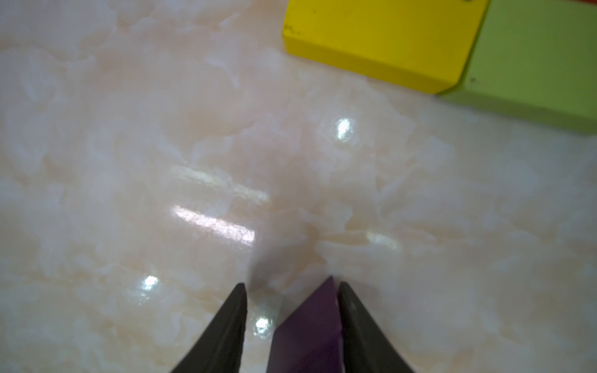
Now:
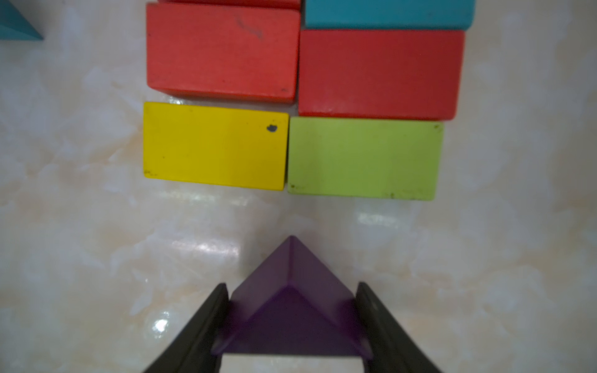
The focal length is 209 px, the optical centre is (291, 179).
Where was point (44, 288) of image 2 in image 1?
[108, 171]
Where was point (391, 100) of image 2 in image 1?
out of view
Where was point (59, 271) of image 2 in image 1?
[130, 154]
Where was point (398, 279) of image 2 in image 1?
[538, 241]
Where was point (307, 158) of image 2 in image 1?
[501, 44]
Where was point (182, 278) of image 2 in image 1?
[274, 190]
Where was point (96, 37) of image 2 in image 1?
out of view
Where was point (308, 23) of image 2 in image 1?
out of view
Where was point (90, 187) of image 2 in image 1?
[189, 56]
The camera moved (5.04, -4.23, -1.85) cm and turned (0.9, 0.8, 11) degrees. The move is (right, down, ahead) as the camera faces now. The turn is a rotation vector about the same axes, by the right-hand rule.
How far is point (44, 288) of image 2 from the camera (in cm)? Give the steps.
Match in image 1: (108, 171)
Lens distortion: small, but non-square pixels can throw off triangulation
Depth: about 11.6 cm
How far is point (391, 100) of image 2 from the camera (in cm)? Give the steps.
Match in image 1: out of view, so can't triangulate
Depth: about 8.1 cm
